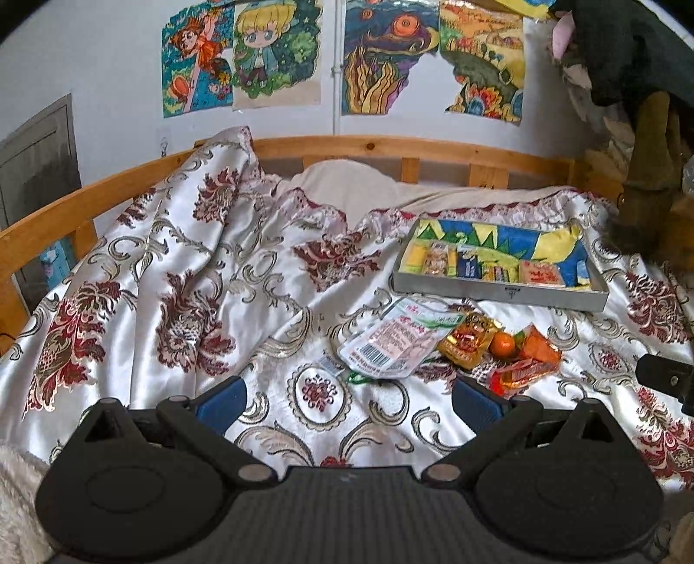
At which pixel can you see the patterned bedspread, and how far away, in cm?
(174, 269), 33.7 cm

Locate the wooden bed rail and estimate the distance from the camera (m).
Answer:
(347, 145), 0.767 m

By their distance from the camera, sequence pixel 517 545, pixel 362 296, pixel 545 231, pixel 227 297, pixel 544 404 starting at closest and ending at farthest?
pixel 517 545 < pixel 544 404 < pixel 227 297 < pixel 362 296 < pixel 545 231

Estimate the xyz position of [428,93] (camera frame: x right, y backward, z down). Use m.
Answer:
(0.214, -0.727, -0.569)

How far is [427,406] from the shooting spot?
1.019 feet

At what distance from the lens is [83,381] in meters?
0.175

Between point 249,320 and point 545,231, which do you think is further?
point 545,231

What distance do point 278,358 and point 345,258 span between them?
0.946ft

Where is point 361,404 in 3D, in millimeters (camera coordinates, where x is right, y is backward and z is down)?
(11, -294, 98)

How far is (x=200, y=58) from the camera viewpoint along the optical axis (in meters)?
0.669

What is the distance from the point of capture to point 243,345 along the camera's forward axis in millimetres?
362

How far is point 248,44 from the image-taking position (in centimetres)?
65.6

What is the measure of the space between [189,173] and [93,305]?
0.356 metres

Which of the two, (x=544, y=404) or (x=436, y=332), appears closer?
(x=544, y=404)

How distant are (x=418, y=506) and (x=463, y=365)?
324 millimetres

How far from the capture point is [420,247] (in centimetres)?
61.8

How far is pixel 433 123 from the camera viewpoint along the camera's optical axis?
2.537 feet

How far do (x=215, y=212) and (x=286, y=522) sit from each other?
0.539 m

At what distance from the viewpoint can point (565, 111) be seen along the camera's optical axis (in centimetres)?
68.8
